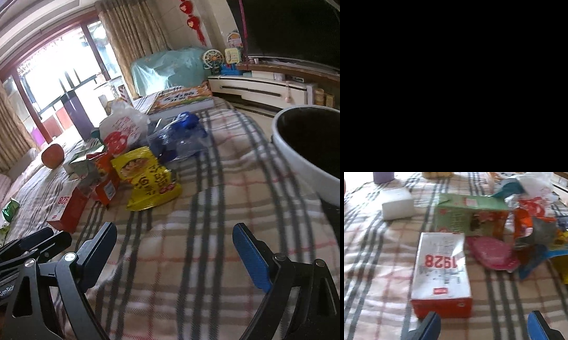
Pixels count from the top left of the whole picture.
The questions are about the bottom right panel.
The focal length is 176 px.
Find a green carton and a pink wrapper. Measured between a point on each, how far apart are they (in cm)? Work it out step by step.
Green carton: pixel (471, 215), depth ≈ 19.5 cm
Pink wrapper: pixel (491, 253), depth ≈ 19.5 cm
Difference across the image ≈ 4.9 cm
Depth difference = 19.5 - 19.5 = 0.0 cm
Distance = √(difference across the image² + depth difference²) = √(4.9² + 0.0²) = 4.9 cm
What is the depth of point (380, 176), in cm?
35.0
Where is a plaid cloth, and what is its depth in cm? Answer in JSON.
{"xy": [349, 281], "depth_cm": 15.2}
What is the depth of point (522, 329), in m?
0.148
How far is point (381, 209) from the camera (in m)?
0.247
